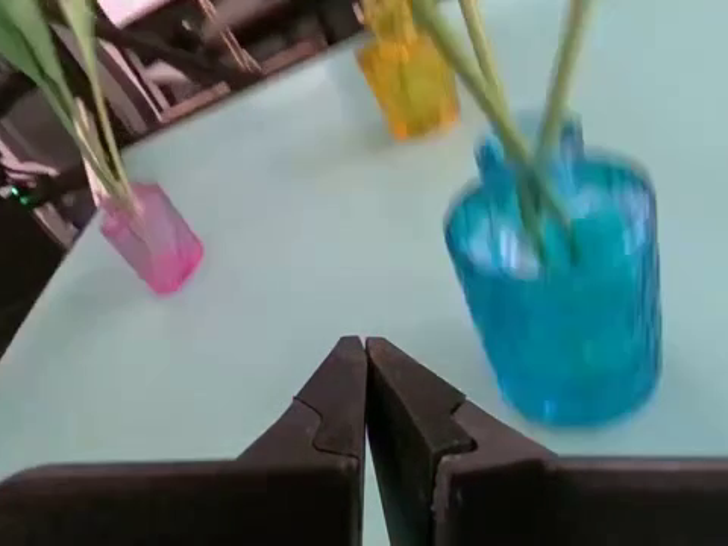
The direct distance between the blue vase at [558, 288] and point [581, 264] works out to 0.9 cm.
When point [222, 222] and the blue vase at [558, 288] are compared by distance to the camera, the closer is the blue vase at [558, 288].
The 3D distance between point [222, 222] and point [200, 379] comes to 18.3 cm.
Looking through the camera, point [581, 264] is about 14.8 cm away.
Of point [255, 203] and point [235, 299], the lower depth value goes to point [235, 299].
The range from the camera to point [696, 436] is 18.3 cm.
